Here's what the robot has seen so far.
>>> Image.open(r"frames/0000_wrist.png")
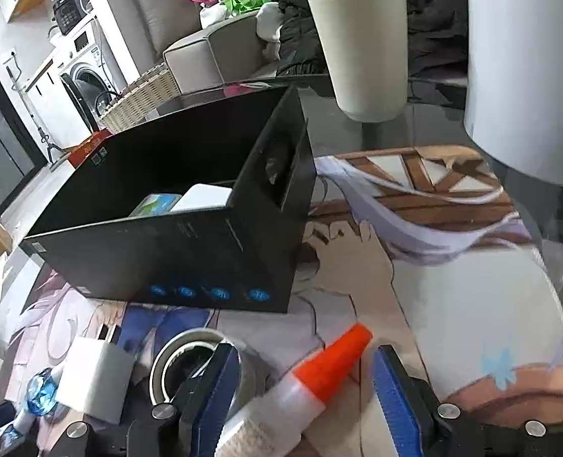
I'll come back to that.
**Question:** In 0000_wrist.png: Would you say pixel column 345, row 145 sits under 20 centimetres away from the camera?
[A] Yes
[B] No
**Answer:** [B]

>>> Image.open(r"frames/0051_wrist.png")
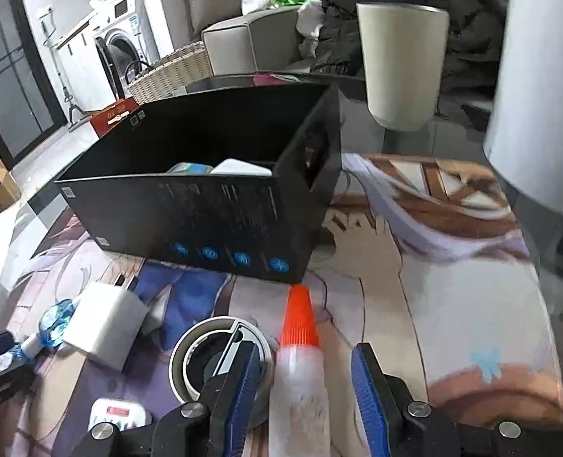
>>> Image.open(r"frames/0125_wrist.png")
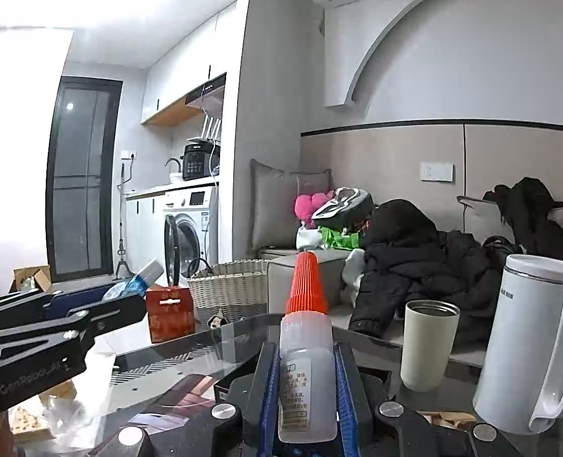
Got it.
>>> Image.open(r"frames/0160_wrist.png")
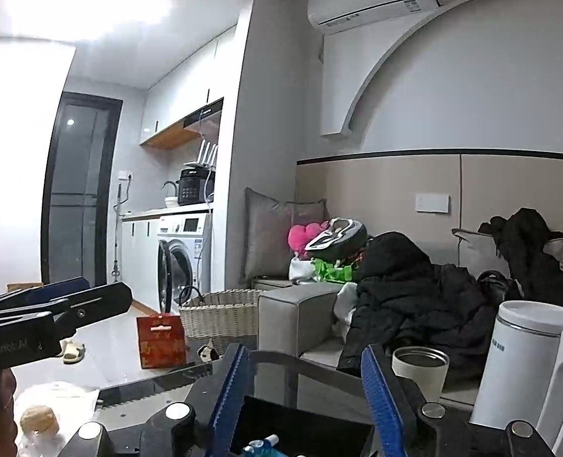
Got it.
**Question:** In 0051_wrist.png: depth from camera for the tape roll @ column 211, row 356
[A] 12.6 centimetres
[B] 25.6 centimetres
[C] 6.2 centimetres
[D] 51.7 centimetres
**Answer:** [A]

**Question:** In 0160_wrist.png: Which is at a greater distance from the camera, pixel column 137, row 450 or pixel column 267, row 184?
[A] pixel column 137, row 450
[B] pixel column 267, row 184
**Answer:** [B]

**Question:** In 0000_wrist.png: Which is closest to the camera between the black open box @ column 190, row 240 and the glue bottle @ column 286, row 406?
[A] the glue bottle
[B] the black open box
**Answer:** [A]

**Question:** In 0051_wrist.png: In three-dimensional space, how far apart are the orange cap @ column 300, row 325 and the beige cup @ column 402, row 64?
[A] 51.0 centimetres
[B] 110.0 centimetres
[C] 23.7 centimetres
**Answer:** [C]

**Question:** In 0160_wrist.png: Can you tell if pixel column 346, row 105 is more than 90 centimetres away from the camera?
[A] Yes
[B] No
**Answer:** [A]

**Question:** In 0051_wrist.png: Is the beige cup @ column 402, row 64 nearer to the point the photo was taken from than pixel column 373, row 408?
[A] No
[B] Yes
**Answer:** [A]

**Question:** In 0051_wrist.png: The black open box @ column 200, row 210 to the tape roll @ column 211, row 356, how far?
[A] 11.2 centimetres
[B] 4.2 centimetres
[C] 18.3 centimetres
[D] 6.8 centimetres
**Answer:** [D]

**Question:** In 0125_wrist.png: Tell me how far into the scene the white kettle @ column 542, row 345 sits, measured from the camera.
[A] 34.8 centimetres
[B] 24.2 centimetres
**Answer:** [B]

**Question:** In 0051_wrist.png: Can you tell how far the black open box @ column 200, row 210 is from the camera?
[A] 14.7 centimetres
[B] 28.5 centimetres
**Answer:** [A]

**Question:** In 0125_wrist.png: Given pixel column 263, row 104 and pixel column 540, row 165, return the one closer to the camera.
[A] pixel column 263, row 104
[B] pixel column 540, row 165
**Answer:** [B]

